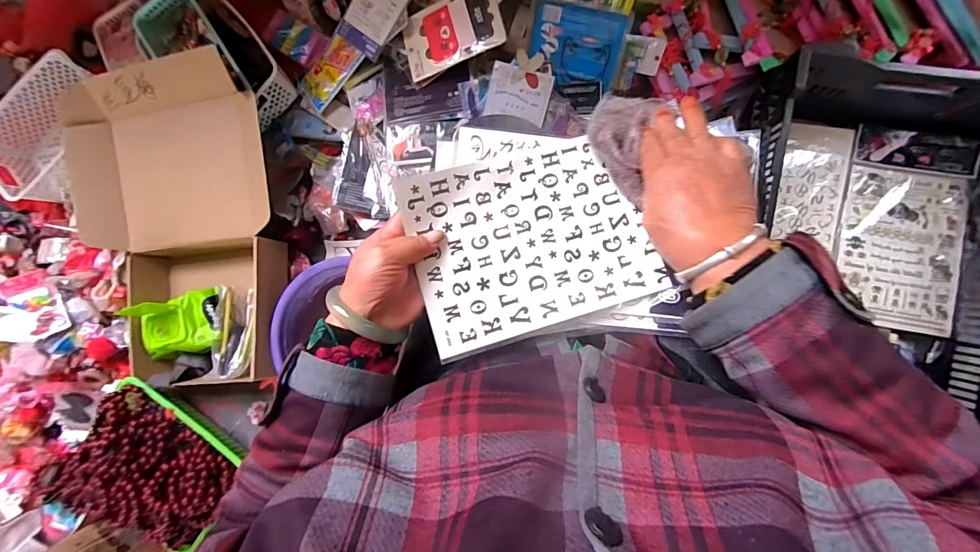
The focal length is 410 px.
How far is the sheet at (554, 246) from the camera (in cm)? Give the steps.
Edges: (426, 313), (674, 281)
Actual span ≈ 22.3 cm
Apparent span = √((674 - 426)² + (313 - 281)²) = 250 px
Depth = focal length × actual span / apparent span = 410 × 22.3 / 250 = 36.6 cm
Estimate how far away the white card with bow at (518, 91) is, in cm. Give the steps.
Edges: (538, 55), (524, 119)
Actual span ≈ 11.1 cm
Apparent span = √((538 - 524)² + (119 - 55)²) = 66 px
Depth = focal length × actual span / apparent span = 410 × 11.1 / 66 = 69.0 cm
